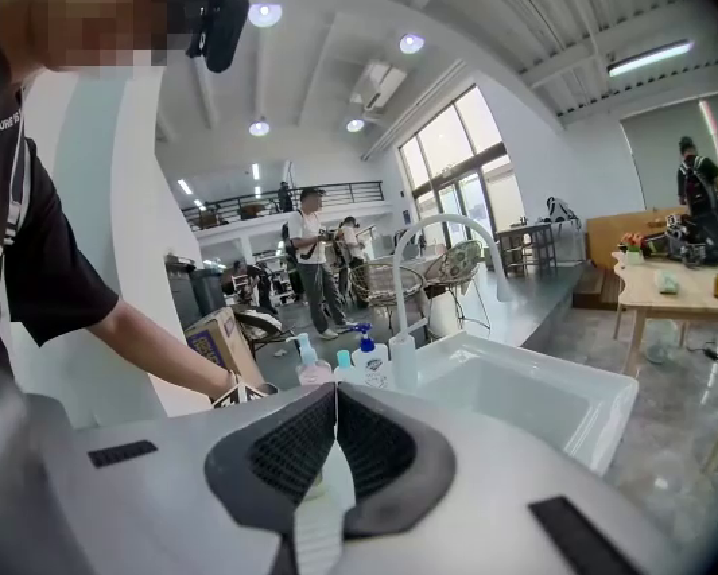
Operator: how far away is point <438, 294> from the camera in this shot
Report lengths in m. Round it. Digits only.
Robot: 1.81
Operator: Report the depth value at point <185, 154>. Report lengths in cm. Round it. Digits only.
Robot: 362
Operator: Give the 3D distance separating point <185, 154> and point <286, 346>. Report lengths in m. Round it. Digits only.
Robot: 5.74
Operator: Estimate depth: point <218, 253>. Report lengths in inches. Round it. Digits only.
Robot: 187
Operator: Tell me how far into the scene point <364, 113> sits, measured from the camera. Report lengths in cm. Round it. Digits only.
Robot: 451
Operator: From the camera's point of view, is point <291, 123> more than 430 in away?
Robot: No.
